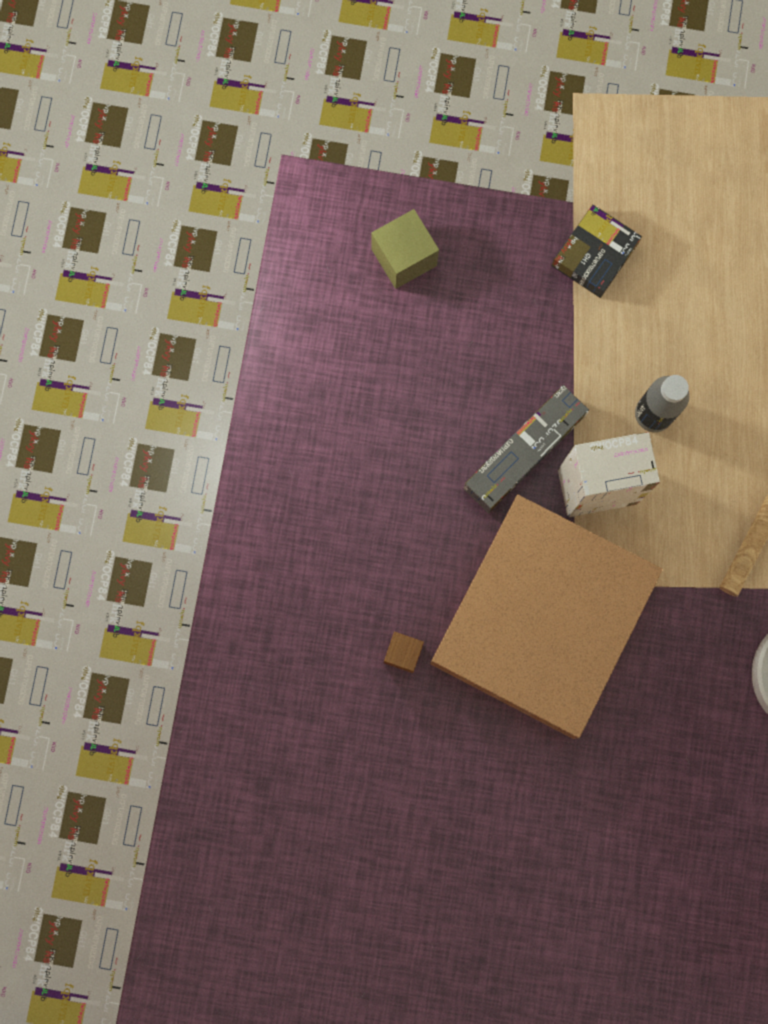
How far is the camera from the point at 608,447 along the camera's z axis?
1.73 metres

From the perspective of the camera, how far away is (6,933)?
250.3cm

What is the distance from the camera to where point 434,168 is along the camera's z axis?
2.73 meters

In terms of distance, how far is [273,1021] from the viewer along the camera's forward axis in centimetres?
177.3

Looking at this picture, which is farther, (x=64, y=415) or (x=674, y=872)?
(x=64, y=415)

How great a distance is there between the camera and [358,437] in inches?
74.30

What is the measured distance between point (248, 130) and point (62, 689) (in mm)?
1056

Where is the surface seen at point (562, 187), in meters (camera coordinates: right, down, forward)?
(0.323, -0.588, 2.723)

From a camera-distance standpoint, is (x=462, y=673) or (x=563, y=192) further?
(x=563, y=192)

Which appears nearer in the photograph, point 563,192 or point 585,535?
point 585,535

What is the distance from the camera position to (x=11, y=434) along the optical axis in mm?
2640

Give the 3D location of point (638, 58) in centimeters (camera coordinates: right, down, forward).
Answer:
(46.8, -83.4, 276.4)

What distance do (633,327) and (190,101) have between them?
1.19 meters

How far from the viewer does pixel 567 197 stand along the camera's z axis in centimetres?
272.0

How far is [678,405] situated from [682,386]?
0.099 ft

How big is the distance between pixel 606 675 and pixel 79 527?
116.1 centimetres

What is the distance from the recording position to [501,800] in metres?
1.82
